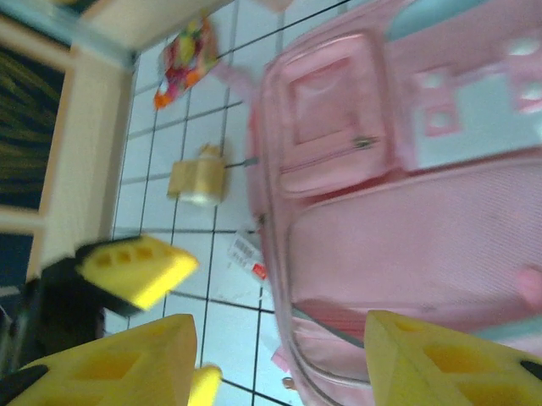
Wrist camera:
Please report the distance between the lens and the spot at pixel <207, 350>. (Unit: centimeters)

47.3 cm

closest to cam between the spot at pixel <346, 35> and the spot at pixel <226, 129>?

the spot at pixel <346, 35>

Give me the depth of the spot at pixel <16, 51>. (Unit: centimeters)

64.5 cm

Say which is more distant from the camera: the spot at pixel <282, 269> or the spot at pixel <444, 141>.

the spot at pixel <282, 269>

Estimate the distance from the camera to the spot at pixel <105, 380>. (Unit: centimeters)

6.1 cm

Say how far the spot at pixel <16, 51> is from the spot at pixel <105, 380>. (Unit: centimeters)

81.8 cm

